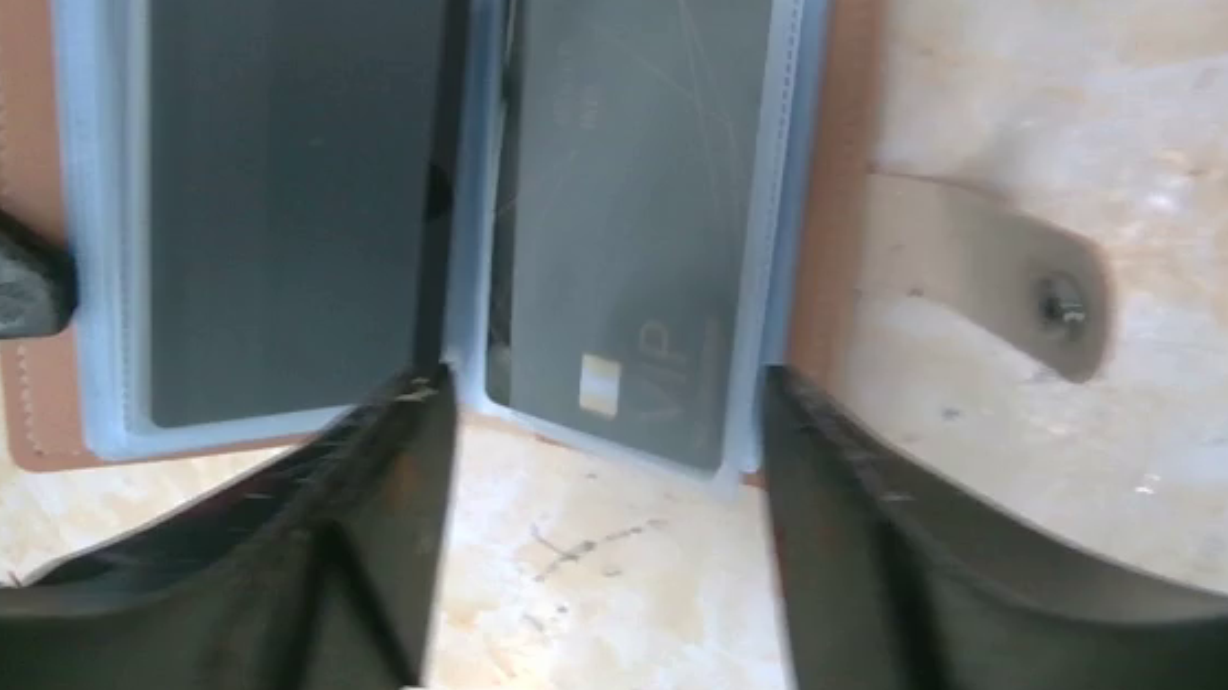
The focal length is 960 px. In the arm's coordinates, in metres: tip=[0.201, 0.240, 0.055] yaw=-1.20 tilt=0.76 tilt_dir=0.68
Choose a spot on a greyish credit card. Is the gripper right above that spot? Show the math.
Greyish credit card: pixel (633, 73)
Where the gripper would land: (645, 339)
Error right in the picture ≈ -0.002 m
Error up in the picture ≈ 0.048 m
Picture right, in the arm's axes = (cos(yaw), sin(yaw)) = (cos(-1.20), sin(-1.20)) = (0.362, -0.932)
Picture up, in the arm's axes = (-sin(yaw), cos(yaw)) = (0.932, 0.362)
Move = error right × picture right + error up × picture up = -0.002 × (0.362, -0.932) + 0.048 × (0.932, 0.362) = (0.044, 0.019) m
New position = tip + move = (0.201, 0.240) + (0.044, 0.019) = (0.245, 0.259) m
Distance to move = √(0.044² + 0.019²) = 0.048 m
Lined up (within 0.02 m)? 0.048 ≥ 0.02, so no
